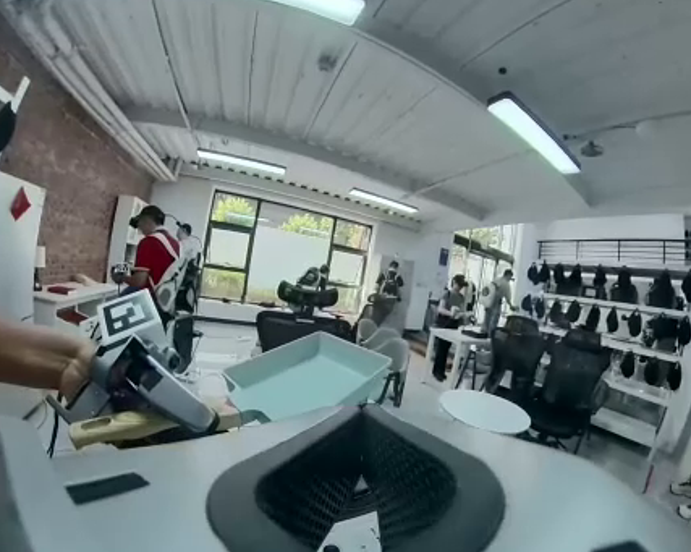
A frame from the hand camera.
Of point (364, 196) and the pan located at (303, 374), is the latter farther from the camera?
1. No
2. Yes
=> 1
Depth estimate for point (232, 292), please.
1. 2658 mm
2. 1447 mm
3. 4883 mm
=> 3
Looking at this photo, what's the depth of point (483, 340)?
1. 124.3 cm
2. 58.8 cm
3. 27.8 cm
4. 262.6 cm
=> 4
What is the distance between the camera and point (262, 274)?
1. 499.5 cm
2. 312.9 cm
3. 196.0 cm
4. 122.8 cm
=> 1
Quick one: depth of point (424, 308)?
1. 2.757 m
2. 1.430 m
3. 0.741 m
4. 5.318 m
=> 4
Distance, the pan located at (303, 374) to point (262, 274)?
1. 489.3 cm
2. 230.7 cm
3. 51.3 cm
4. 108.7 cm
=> 1
